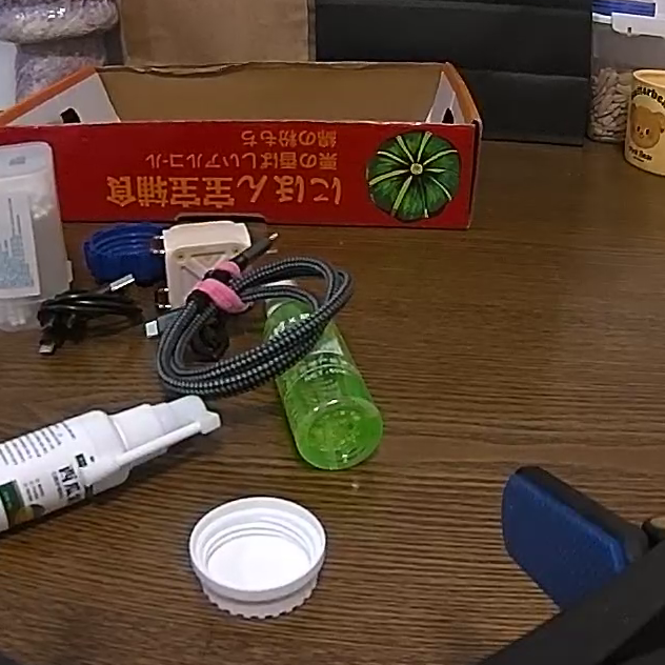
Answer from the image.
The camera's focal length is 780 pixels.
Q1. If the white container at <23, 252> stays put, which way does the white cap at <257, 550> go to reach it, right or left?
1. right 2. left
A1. 2. left

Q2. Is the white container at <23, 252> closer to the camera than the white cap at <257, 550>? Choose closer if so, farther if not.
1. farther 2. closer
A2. 1. farther

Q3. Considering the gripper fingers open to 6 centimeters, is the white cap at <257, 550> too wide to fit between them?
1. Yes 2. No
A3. 2. No

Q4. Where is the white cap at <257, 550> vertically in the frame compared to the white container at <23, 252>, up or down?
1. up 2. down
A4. 2. down

